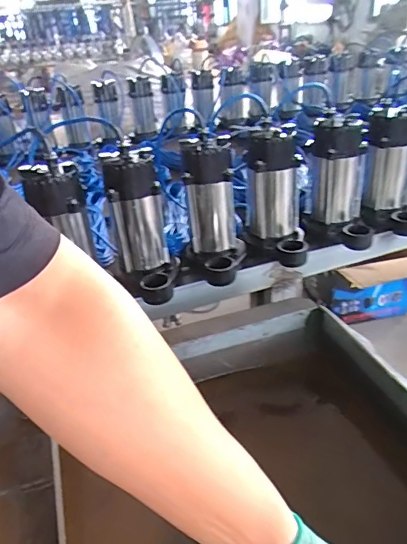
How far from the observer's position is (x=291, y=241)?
0.839m

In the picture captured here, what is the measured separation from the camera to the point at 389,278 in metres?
1.744

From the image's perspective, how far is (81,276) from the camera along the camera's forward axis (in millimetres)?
270

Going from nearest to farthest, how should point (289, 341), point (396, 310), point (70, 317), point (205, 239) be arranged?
point (70, 317) < point (289, 341) < point (205, 239) < point (396, 310)

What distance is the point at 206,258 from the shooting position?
0.849 m

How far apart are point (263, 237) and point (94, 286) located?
0.648 meters

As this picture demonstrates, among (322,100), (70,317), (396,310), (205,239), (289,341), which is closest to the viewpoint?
(70,317)

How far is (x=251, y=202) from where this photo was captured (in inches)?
35.21

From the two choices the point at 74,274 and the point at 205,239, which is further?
the point at 205,239

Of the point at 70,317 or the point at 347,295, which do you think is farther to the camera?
the point at 347,295

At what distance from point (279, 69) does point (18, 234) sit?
1.781 m

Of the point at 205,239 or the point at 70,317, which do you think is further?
the point at 205,239

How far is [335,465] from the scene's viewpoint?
69.6 cm

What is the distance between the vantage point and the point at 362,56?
1.967m

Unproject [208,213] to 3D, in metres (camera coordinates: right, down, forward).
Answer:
(0.009, -0.109, 0.812)

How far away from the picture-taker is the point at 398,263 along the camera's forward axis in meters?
1.756

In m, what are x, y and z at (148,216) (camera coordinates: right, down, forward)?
(-0.097, -0.098, 0.771)

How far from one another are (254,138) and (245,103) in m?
1.243

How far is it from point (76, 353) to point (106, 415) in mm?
44

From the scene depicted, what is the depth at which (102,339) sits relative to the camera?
0.268 m

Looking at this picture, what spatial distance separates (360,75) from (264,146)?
1.573 meters

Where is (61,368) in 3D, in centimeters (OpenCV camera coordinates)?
(-8.6, 5.8, 26.4)

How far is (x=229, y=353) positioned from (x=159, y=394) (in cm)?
45.0
